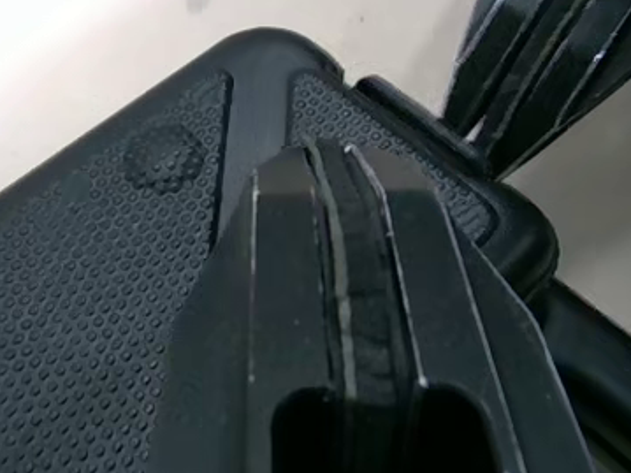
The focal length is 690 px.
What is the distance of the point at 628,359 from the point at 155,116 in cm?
8.5

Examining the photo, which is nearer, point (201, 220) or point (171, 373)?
point (171, 373)

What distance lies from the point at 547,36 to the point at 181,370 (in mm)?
93

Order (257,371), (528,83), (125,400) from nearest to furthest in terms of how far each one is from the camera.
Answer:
(257,371), (125,400), (528,83)

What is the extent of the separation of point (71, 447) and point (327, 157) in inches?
1.93

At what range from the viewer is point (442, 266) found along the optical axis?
0.216 ft

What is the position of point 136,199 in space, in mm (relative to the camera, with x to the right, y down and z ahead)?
(-28, -6, 107)

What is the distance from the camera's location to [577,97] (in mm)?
118

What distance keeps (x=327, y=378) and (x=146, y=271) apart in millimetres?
50

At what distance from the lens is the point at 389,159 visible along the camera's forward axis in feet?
0.27

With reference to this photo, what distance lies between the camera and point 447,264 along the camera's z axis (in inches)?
2.60

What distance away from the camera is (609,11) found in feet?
0.39

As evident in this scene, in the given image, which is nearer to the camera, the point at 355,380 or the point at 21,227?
the point at 355,380

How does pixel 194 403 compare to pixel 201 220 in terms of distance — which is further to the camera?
pixel 201 220

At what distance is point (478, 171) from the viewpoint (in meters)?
0.11

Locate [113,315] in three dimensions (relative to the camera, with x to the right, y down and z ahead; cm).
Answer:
(-2.8, 1.1, 9.8)

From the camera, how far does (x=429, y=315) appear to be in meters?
0.06

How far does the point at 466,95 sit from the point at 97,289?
71 millimetres

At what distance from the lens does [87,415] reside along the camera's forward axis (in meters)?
0.09

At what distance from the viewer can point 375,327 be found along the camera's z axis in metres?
0.06

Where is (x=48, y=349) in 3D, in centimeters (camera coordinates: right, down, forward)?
(-3.7, 1.5, 9.7)

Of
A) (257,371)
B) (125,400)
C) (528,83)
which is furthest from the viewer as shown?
(528,83)

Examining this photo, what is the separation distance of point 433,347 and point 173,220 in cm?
5.6
